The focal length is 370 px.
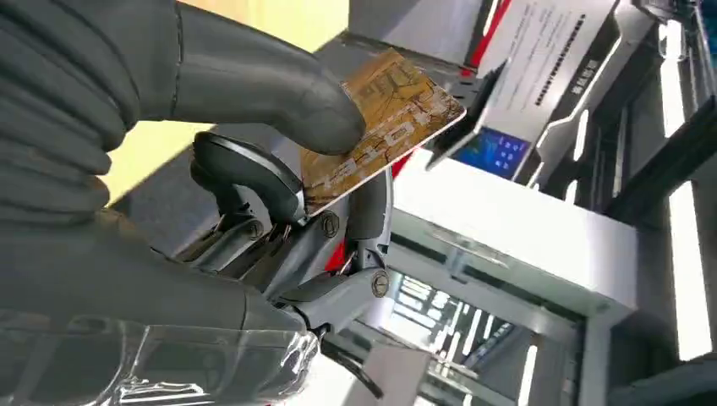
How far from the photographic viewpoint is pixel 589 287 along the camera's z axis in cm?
289.6

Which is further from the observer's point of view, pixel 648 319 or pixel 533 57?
pixel 533 57

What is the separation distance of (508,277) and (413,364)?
101.12 inches

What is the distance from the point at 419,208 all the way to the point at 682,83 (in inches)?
98.56

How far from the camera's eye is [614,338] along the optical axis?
2936 millimetres

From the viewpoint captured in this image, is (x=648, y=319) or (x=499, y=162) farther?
(x=499, y=162)

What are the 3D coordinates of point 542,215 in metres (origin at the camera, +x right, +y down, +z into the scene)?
(1.617, 0.084, 3.214)

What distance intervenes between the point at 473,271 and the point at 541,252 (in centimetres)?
68.9

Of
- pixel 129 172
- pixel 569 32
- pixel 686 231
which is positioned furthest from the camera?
pixel 569 32

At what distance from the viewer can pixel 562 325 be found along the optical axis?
129.63 inches

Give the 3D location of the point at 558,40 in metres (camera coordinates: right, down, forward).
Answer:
(3.043, -2.532, 5.531)

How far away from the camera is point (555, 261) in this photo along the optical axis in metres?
3.01

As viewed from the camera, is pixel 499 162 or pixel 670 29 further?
pixel 499 162

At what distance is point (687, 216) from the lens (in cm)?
249.1

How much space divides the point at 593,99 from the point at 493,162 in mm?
1822

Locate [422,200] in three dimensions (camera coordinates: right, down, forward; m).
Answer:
(0.577, -0.044, 3.353)

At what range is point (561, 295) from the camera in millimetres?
3104

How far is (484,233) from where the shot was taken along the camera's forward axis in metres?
3.17

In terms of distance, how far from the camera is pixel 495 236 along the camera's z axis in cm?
314.9

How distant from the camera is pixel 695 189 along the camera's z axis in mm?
2600

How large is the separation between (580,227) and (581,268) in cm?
37.8

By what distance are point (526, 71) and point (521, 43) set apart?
0.47 metres

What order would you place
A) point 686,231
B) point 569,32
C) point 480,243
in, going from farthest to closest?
point 569,32 > point 480,243 > point 686,231
